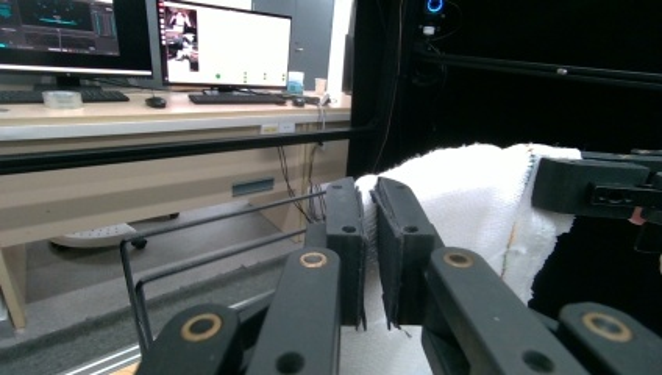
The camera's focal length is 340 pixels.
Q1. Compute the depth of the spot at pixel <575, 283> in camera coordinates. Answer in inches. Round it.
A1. Approximately 43 inches

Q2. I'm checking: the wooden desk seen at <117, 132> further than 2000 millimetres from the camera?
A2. No

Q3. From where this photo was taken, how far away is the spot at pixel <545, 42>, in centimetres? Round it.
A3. Approximately 107 centimetres

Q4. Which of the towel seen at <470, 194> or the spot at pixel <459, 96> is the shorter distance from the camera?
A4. The towel seen at <470, 194>

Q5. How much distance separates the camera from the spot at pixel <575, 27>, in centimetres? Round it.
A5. Approximately 100 centimetres

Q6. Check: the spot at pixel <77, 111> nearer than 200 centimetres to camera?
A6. Yes

